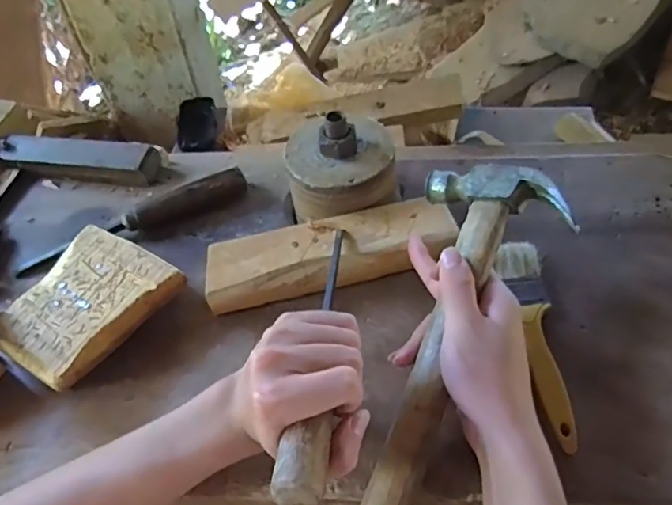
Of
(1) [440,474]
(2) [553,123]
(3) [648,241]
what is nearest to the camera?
(1) [440,474]

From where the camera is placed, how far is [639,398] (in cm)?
39.8

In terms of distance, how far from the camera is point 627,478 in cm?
36.2

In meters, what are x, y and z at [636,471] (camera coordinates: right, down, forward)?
(0.202, 0.147, 0.364)

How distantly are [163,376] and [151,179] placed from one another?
0.772 ft

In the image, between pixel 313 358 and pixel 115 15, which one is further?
pixel 115 15

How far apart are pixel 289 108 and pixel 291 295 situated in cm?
36.3

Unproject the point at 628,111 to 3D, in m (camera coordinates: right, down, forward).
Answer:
(0.962, -0.465, 1.781)

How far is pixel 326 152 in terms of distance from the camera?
1.575ft

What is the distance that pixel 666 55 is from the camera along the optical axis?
158.6cm

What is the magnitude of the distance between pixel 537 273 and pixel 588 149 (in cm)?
20.8

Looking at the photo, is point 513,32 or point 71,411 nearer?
point 71,411

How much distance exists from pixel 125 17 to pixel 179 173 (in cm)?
29.1

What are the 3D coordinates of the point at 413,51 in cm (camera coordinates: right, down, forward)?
(30.2, -78.8, 211.9)

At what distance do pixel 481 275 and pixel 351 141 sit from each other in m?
0.172

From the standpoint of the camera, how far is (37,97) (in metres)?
1.044

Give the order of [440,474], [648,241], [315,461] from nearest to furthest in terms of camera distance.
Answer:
[315,461]
[440,474]
[648,241]

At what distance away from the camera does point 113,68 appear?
0.800 m

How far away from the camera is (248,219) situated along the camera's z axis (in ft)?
1.800

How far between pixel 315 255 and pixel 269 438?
0.183 m

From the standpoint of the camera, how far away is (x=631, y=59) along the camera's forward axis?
1.740 metres

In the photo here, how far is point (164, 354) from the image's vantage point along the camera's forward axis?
1.511 feet

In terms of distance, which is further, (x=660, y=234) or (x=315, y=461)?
(x=660, y=234)
